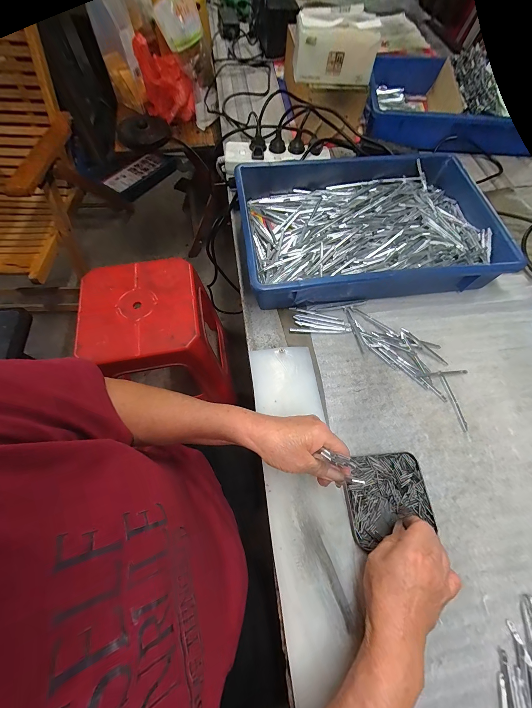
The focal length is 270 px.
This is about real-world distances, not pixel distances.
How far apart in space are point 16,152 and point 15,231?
243 mm

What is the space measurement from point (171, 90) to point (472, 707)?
46.76 inches

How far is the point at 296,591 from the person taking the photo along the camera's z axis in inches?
11.48

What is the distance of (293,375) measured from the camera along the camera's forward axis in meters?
0.397

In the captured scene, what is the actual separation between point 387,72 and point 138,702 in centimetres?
107.5

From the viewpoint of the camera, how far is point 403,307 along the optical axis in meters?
0.448

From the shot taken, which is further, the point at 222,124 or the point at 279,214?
the point at 222,124

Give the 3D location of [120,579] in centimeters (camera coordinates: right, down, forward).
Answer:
(-9.5, 14.8, 17.5)

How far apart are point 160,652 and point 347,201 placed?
0.628 m

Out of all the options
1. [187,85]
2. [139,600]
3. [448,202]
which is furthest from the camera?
[187,85]

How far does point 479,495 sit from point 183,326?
23.13 inches

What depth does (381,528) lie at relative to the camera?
32.3 cm

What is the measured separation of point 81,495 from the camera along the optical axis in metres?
0.181

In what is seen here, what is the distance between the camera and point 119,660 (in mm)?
155

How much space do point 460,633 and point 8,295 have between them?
4.828 feet

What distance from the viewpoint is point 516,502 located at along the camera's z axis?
0.338 metres

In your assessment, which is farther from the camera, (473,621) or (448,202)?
(448,202)

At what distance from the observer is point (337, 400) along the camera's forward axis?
388 millimetres

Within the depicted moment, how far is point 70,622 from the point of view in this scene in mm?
146

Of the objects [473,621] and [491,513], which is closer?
[473,621]

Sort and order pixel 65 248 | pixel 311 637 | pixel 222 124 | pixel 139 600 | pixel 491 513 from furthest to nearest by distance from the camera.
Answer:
pixel 65 248 > pixel 222 124 > pixel 491 513 > pixel 311 637 > pixel 139 600

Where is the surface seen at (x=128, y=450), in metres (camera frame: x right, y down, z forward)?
(-0.127, 0.090, 0.248)

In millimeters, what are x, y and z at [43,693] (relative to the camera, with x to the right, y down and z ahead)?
(-106, 162, 127)
